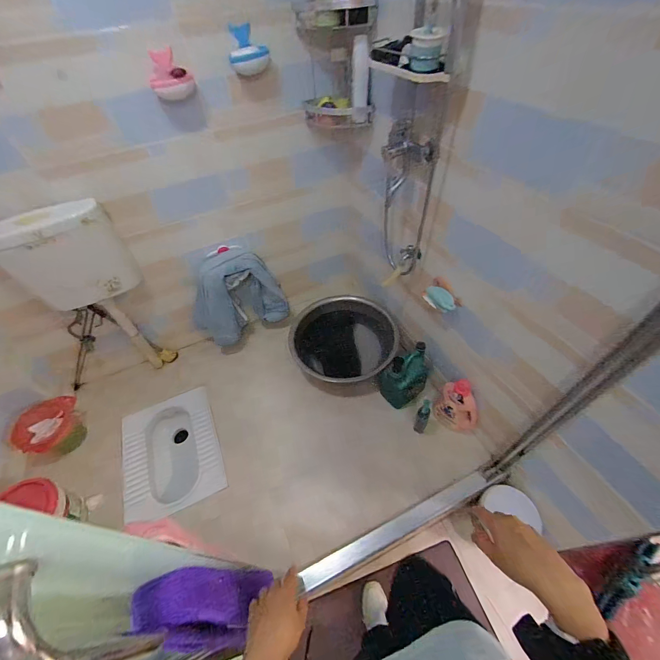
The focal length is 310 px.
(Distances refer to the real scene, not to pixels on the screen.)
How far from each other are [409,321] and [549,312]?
667mm

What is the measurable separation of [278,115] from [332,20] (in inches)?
14.64

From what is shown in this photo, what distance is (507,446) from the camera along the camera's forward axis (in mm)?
1222

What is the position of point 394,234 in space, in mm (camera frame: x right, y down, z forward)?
(279, -411, 1343)

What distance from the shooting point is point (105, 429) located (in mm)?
1578

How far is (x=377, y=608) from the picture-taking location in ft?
3.746

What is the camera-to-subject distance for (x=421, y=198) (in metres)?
1.096

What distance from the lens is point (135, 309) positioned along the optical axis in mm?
1564

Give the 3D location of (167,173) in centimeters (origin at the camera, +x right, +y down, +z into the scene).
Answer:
(-68.8, -66.2, 131.4)

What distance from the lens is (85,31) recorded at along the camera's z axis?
3.112 ft

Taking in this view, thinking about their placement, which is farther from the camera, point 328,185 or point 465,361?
point 328,185

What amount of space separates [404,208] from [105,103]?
3.660 ft

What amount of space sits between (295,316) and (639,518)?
4.897 ft

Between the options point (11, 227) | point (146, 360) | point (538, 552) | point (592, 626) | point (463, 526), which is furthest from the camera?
point (146, 360)

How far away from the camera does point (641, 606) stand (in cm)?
112.4

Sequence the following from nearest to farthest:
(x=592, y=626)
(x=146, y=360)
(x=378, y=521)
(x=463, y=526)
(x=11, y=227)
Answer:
(x=592, y=626)
(x=11, y=227)
(x=463, y=526)
(x=378, y=521)
(x=146, y=360)

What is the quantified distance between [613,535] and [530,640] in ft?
3.266

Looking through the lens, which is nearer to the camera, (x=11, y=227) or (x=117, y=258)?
(x=11, y=227)

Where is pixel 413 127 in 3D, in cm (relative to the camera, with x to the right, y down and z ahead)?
(26.9, -65.2, 100.1)

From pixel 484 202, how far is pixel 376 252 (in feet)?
2.104

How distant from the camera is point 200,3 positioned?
100.9 cm

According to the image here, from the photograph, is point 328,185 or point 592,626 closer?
point 592,626

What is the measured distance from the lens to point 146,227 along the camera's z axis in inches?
54.74
